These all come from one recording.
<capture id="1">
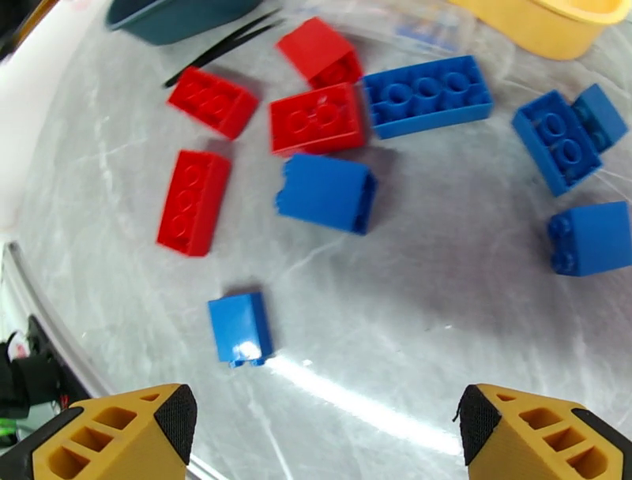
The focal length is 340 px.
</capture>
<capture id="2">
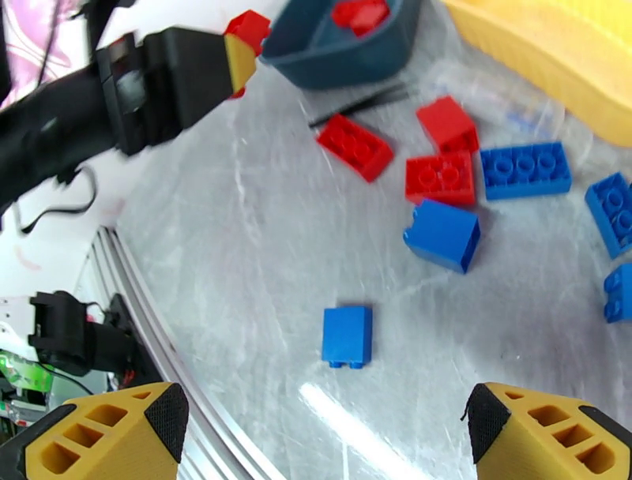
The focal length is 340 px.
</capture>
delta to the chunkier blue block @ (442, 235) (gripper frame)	Right: 0.069 meters, then up: 0.001 meters, then forward: 0.115 meters.
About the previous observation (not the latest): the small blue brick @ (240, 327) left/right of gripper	Left.
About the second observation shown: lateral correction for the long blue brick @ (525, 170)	Right.
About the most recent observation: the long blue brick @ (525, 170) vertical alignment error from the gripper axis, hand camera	Up: 0.040 meters.
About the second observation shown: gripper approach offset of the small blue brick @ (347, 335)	0.109 meters.
